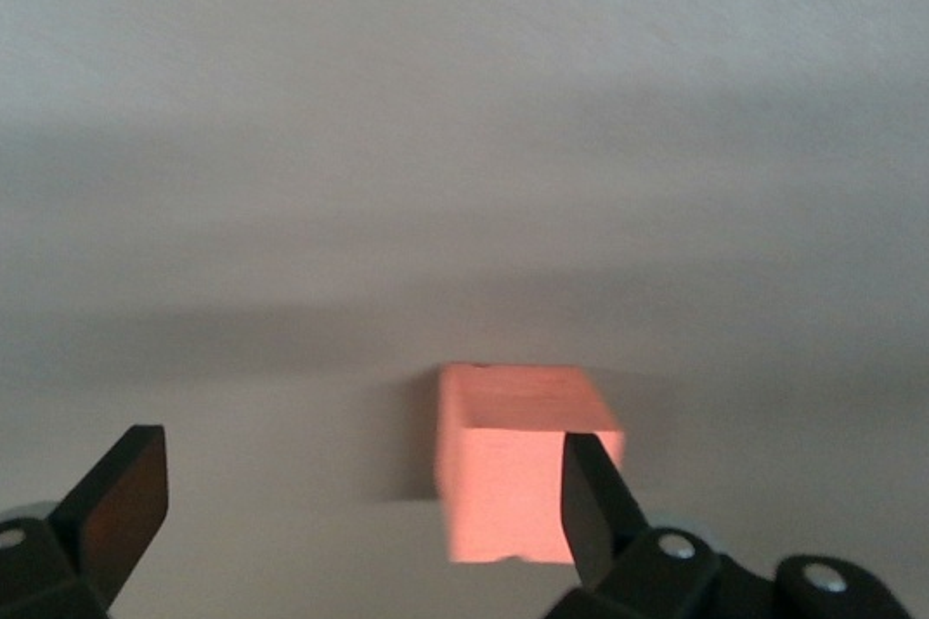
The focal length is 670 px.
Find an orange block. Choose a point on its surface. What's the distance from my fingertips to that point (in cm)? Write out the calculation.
Where the fingertips would meet: pixel (365, 469), depth ≈ 16.4 cm
Orange block: pixel (515, 486), depth ≈ 25.9 cm
Forward = object depth - fingertip depth = 25.9 - 16.4 = 9.5 cm
Right of the fingertips ≈ 5.2 cm
Down from the fingertips ≈ 4.3 cm
Distance = √(forward² + right² + down²) = √(9.5² + 5.2² + 4.3²) = 11.7 cm
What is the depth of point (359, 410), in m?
0.311
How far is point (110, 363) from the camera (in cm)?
30.2
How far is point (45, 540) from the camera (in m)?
0.107
